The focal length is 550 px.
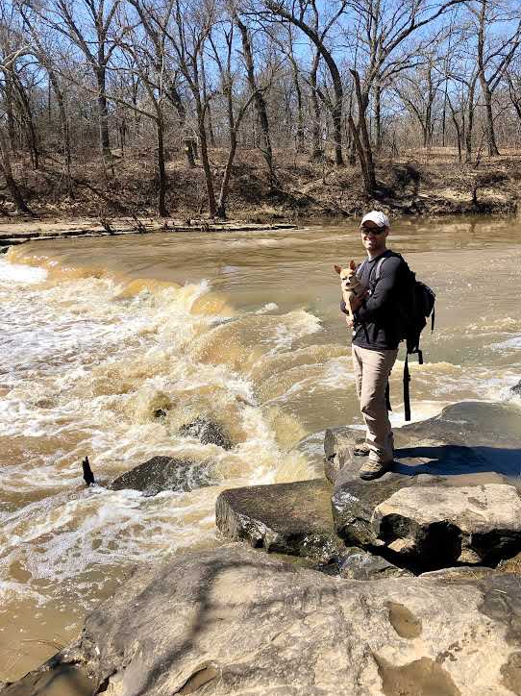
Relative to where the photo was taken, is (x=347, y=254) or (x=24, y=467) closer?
(x=24, y=467)

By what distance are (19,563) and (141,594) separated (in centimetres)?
182

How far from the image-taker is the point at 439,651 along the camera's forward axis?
238cm

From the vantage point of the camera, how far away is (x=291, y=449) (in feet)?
17.9

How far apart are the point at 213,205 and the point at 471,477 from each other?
23674mm

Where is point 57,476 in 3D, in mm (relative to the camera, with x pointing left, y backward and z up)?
(2147, -5847, -1356)

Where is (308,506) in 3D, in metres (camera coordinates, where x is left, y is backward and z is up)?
(-0.36, -4.20, -1.20)

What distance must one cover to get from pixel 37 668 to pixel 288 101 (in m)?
50.0

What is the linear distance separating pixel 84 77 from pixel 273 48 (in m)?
9.32

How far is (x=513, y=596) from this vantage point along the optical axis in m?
2.73

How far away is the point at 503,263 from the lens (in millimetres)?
13603

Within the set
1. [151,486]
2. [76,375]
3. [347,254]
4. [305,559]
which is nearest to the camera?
[305,559]

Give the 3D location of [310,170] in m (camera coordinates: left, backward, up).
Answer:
(-3.05, -33.53, 10.71)

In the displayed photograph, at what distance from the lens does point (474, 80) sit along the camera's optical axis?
3540 cm

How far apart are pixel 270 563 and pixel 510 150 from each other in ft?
154

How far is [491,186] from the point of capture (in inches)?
1261

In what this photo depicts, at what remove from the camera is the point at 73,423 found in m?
7.09

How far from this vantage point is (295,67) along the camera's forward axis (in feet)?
95.1

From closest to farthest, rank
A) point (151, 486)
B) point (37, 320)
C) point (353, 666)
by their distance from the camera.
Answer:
point (353, 666)
point (151, 486)
point (37, 320)

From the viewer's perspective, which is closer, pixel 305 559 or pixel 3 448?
pixel 305 559

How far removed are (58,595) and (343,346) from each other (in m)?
4.97

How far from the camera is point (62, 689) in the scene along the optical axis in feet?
8.68
